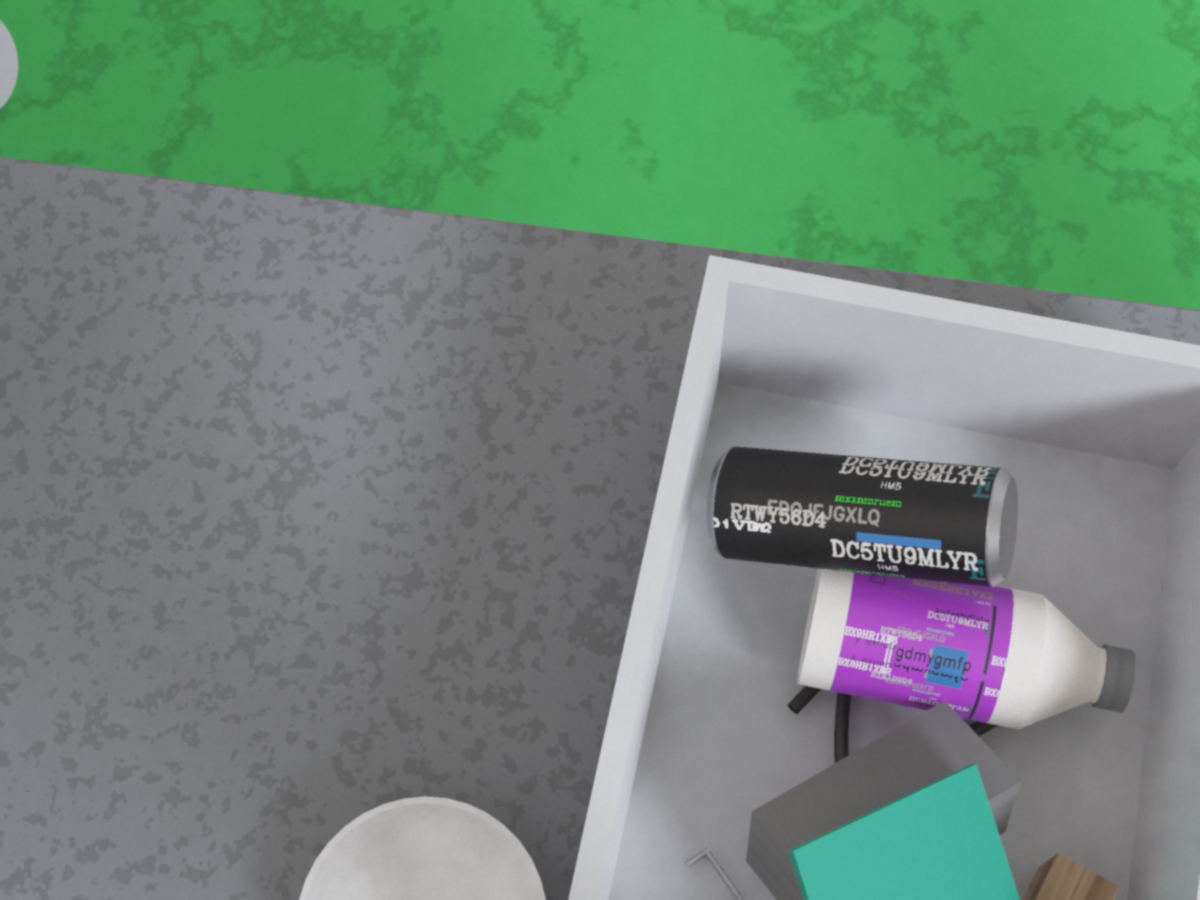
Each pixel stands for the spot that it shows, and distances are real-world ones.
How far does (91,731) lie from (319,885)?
0.15 m

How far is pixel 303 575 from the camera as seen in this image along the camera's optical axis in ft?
2.98

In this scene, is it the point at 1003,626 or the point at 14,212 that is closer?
the point at 1003,626

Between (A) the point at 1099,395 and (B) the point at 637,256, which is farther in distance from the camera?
(B) the point at 637,256

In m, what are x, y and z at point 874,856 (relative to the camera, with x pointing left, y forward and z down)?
(-0.115, 0.752, 0.170)

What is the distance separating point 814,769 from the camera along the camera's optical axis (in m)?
0.86

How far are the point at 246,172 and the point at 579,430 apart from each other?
1072mm

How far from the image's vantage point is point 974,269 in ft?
6.05

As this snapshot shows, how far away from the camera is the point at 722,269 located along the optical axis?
0.83 metres

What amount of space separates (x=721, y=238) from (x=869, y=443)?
962 millimetres

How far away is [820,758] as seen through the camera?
867mm

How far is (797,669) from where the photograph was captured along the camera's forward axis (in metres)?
0.88

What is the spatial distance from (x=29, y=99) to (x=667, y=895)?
1403 millimetres

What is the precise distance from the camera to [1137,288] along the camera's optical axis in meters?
1.83

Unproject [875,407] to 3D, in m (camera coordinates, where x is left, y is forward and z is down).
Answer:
(-0.142, 0.927, -0.022)

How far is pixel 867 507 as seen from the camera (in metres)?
0.79

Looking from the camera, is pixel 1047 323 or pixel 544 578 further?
pixel 544 578

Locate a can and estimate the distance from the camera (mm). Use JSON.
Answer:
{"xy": [864, 515], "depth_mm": 793}
